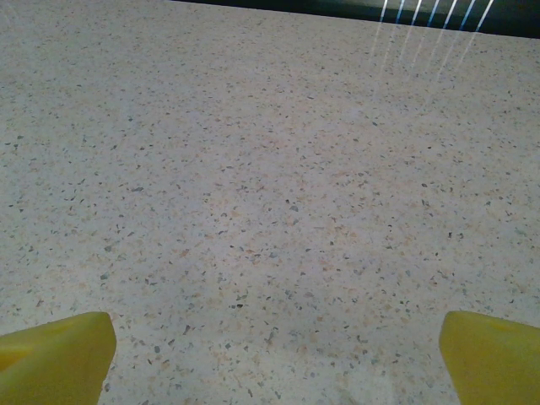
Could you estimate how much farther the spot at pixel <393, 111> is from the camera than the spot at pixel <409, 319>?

about 10.3 centimetres

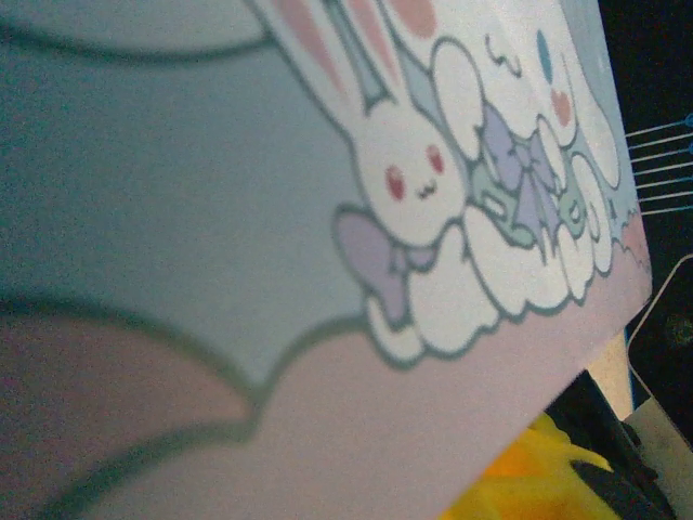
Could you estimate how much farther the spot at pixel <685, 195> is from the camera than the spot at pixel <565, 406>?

about 39.2 centimetres

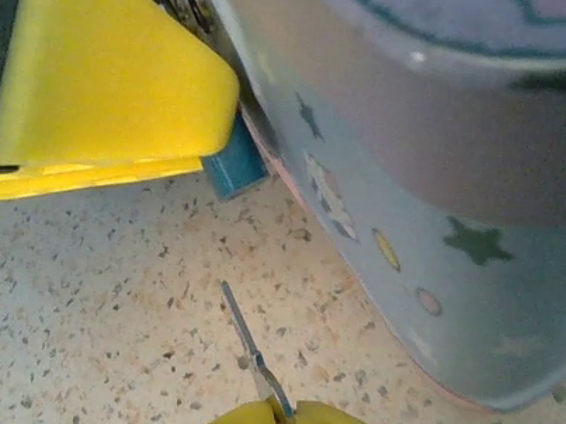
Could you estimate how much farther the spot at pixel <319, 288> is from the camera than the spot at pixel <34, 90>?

about 6.5 centimetres

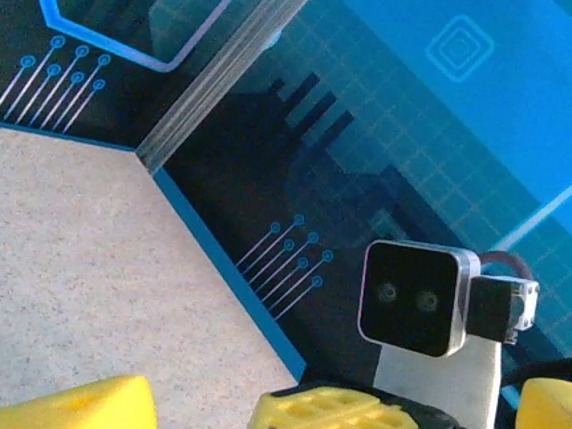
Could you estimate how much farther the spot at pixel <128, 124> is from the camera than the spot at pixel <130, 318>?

about 26.8 centimetres

